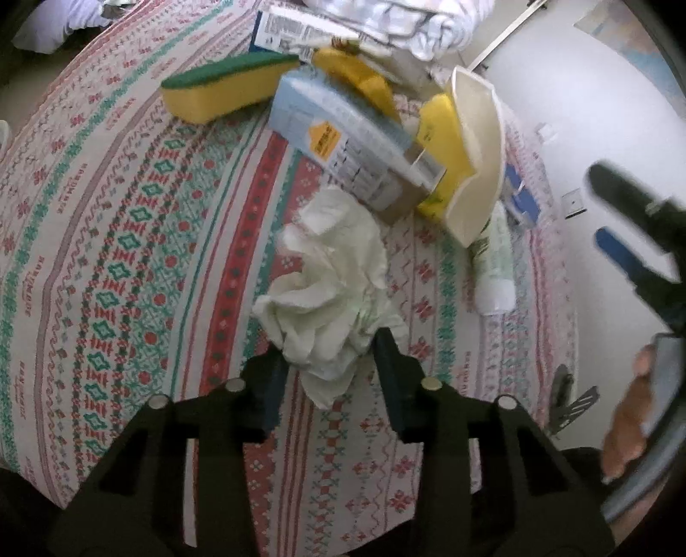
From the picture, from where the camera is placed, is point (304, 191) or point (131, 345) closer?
point (131, 345)

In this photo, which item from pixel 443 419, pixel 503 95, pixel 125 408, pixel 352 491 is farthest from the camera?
pixel 503 95

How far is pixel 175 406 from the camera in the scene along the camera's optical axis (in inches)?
2.63

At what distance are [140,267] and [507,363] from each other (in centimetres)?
26.8

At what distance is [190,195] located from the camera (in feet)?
0.435

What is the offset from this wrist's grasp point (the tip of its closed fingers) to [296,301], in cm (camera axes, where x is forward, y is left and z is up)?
(-2.9, 1.4, 2.3)

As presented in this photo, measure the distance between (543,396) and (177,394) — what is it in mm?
317

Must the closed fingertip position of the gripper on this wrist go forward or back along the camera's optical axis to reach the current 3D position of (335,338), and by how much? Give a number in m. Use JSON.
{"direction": "back", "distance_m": 0.028}

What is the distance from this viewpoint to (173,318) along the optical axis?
115 mm

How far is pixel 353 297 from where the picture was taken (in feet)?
0.362

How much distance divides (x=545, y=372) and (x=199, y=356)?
0.308 meters

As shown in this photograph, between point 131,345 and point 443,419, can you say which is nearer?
point 443,419

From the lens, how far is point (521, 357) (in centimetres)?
18.3

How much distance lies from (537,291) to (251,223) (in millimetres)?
273

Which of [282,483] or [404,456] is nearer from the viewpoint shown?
[282,483]

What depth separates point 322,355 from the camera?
0.100 metres

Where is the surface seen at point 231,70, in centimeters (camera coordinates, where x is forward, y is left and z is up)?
(11.0, 5.8, 11.5)

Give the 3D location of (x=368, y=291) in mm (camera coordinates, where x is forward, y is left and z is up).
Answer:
(115, -16, -9)

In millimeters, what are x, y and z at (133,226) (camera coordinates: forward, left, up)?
(116, 113, 26)

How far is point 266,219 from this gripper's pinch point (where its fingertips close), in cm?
7.6

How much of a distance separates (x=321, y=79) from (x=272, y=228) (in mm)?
98

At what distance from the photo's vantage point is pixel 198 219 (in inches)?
5.17

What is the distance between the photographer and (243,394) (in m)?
0.072

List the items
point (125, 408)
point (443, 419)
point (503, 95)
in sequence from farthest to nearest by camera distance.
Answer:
point (503, 95), point (125, 408), point (443, 419)

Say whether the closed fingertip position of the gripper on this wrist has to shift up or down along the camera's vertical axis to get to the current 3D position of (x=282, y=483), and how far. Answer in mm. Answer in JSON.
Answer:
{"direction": "down", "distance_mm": 81}

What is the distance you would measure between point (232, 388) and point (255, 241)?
0.085 meters

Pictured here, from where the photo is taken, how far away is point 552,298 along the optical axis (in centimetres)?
22.7
